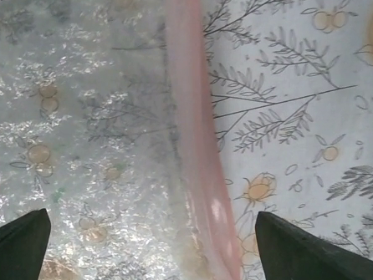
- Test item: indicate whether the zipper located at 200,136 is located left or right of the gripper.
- right
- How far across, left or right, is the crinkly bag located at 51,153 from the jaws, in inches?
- 2.3 inches left
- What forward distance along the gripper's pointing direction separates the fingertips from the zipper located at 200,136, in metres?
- approximately 0.068 metres
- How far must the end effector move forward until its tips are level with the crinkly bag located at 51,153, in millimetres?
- approximately 58 millimetres
